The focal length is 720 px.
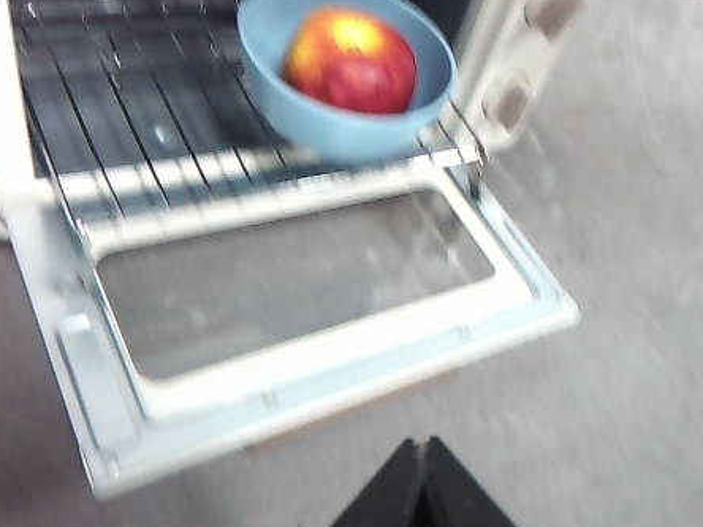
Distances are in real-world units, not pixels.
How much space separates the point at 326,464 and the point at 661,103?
535 millimetres

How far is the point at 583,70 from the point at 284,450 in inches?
20.32

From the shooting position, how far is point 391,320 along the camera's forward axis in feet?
1.353

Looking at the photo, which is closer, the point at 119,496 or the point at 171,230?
the point at 119,496

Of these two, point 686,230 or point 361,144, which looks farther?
point 686,230

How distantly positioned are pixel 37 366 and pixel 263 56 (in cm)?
20.3

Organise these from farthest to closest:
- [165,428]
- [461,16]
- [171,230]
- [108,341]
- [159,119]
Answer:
[159,119], [461,16], [171,230], [108,341], [165,428]

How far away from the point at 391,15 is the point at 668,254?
0.307 m

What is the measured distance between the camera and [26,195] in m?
0.393

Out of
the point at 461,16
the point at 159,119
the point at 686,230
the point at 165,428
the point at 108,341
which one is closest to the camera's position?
the point at 165,428

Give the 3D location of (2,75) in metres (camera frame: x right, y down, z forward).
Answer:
(-0.150, -0.081, 0.332)

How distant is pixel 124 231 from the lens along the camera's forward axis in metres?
0.417

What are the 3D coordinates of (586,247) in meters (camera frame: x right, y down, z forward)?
(0.184, -0.013, 0.550)

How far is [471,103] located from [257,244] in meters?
0.178

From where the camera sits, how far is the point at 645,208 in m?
0.601

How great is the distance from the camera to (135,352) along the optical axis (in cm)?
41.0

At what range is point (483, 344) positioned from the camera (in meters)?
0.414

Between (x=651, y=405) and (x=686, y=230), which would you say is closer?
(x=651, y=405)

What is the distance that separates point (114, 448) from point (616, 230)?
0.417 m

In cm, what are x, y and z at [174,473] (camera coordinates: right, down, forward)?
(-8.8, 10.7, 37.2)

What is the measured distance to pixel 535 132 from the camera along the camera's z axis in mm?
631

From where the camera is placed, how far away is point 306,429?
15.81 inches

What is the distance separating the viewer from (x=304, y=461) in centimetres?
39.0
